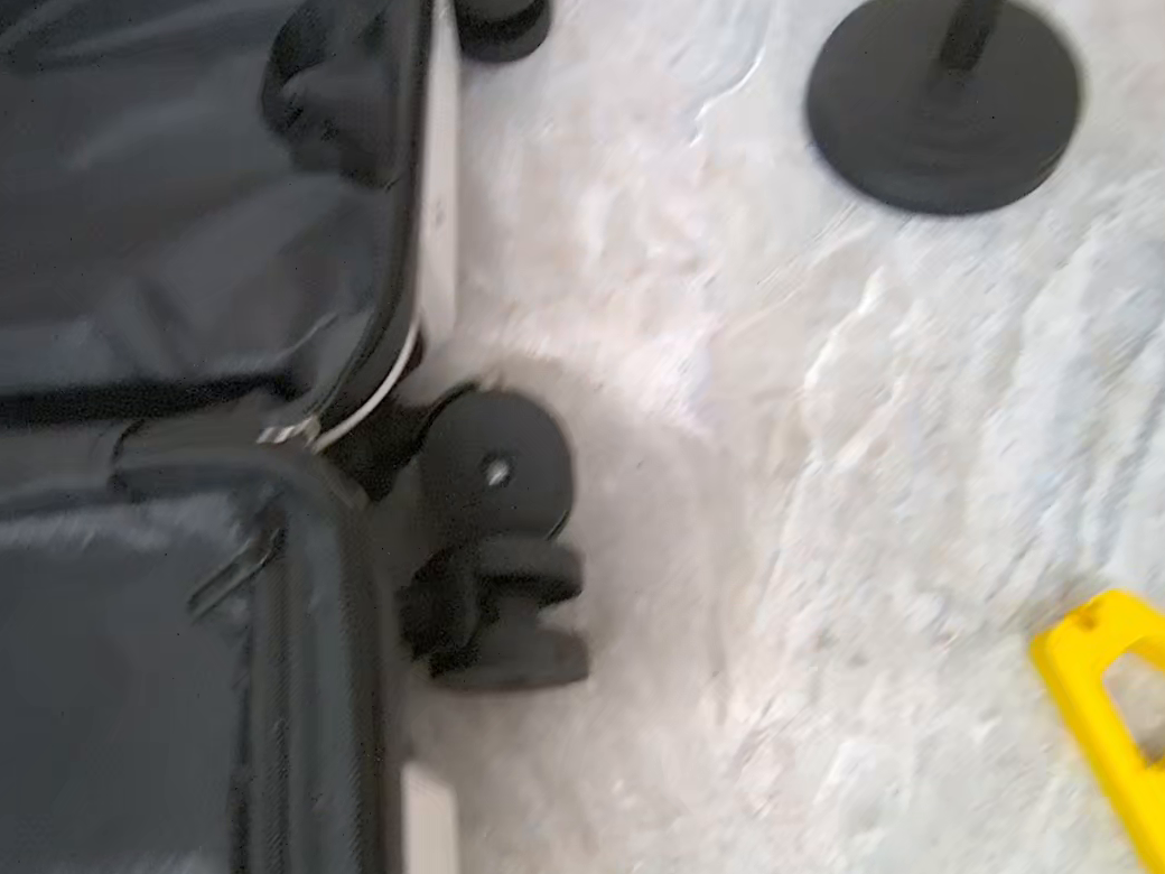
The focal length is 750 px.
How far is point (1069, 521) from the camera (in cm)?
28.4
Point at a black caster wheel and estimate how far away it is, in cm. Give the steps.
Location: (497, 471)
Edge pixels: (419, 464), (571, 464)
Size in pixels = 571 - 419 = 152 px
Actual size ~ 5.8 cm
Depth = focal length * actual size / size in pixels = 750 * 5.8 / 152 = 28.6 cm
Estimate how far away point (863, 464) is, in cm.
30.1
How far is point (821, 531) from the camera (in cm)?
29.4
